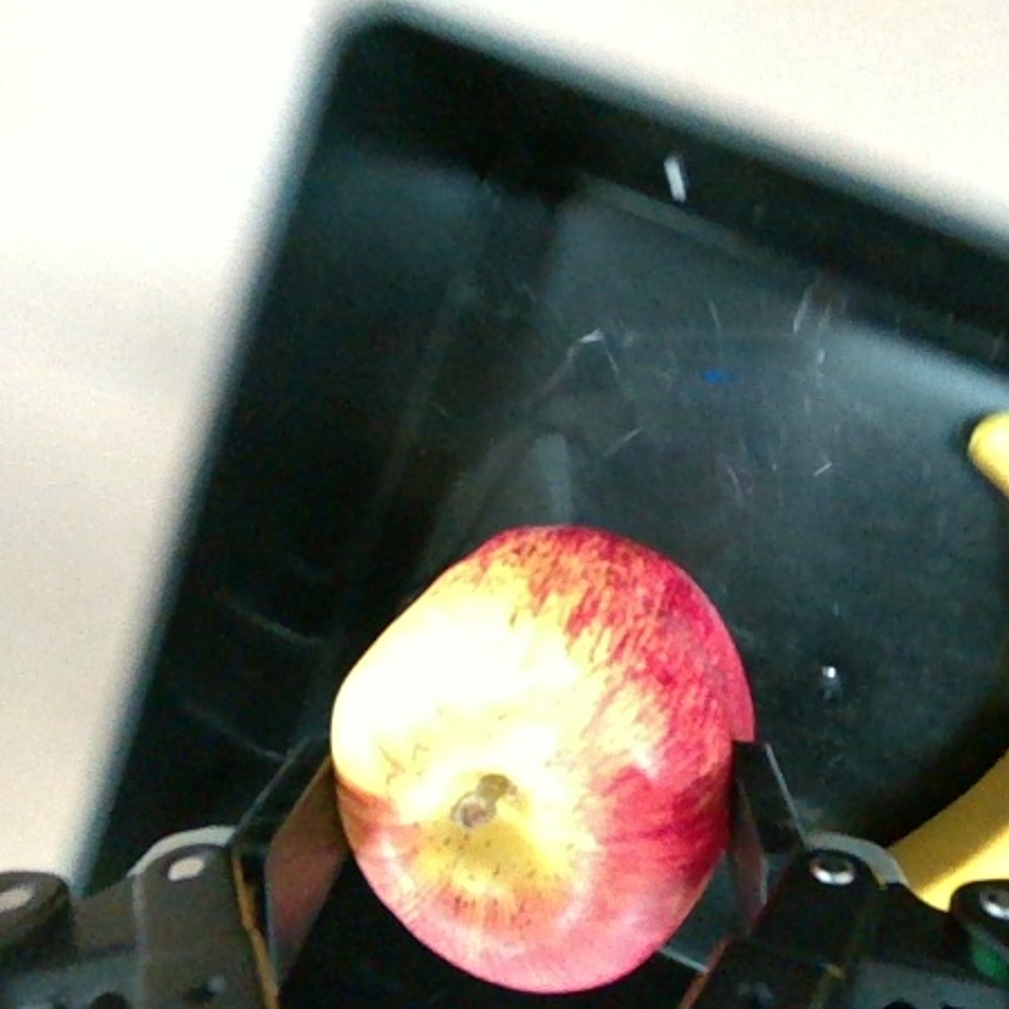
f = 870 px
Teleop here, how wide is the apple seen at x=534, y=729 so I can set the jaws? No need to be exact. Use a full sentence.
Answer:
To grasp the apple seen at x=534, y=729, the gripper must open about 7 cm.
What distance is the apple seen at x=534, y=729 from the camera at? No need to be exact. Use a full sentence.
Answer:
The apple seen at x=534, y=729 has a depth from the camera of 13 cm.
